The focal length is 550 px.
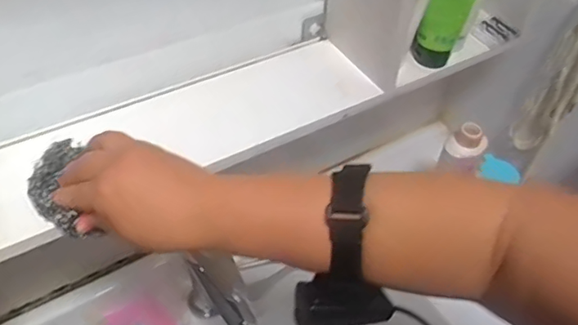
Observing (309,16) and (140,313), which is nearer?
(309,16)

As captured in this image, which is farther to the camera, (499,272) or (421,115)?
(421,115)

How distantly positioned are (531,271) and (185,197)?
22.4cm

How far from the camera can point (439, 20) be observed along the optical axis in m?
0.548

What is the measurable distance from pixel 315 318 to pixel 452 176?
0.469 ft

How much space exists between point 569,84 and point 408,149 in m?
0.251

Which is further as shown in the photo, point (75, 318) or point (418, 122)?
point (418, 122)

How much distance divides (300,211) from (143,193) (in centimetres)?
10.8

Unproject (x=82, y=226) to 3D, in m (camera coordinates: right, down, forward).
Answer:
(-0.155, 0.048, 0.420)

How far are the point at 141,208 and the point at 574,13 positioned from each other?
53.7 centimetres

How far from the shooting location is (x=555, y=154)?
2.382 feet

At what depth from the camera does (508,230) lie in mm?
327

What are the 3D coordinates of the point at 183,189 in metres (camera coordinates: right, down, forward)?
(-0.071, 0.019, 0.376)

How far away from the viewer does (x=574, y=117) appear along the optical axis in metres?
0.667

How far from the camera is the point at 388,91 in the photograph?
21.66 inches

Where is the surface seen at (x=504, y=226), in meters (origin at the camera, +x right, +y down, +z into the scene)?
(0.132, 0.039, 0.329)

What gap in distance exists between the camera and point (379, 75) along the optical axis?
21.84 inches

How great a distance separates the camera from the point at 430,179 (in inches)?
14.39

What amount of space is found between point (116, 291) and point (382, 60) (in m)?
0.423

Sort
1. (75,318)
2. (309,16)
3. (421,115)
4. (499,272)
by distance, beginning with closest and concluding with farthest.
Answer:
(499,272) → (309,16) → (75,318) → (421,115)

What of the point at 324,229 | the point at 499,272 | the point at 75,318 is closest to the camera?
the point at 499,272

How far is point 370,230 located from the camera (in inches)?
14.18

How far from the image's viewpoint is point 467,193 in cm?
35.0
